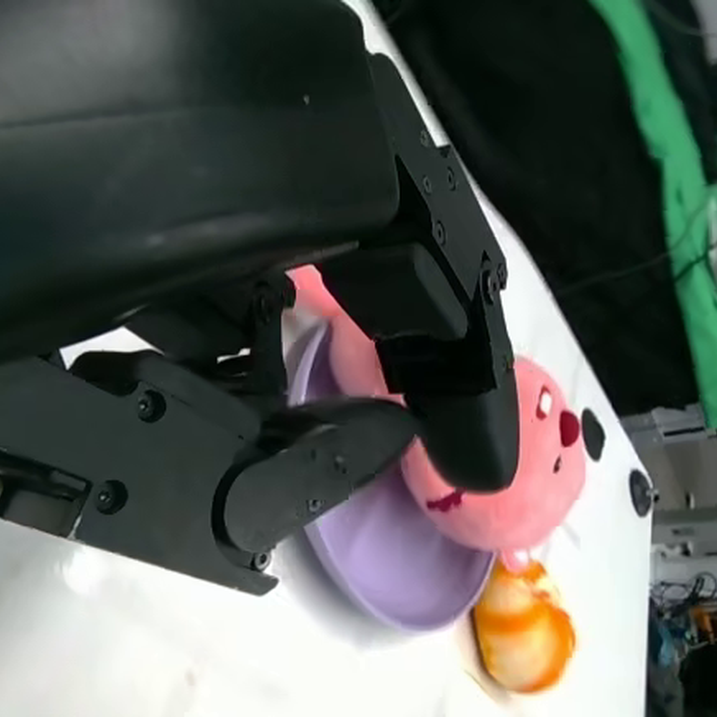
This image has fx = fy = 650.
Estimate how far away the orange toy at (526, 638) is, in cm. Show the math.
Actual span ≈ 8.0 cm
Opposite edges: (509, 570), (539, 690)
Span in pixels = √((539 - 509)² + (690 - 570)²) = 124 px
Distance from the camera = focal length × actual span / span in pixels = 650 × 8.0 / 124 = 41.9 cm
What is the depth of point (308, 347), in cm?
33.9
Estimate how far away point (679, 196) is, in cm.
86.4
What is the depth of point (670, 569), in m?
2.286
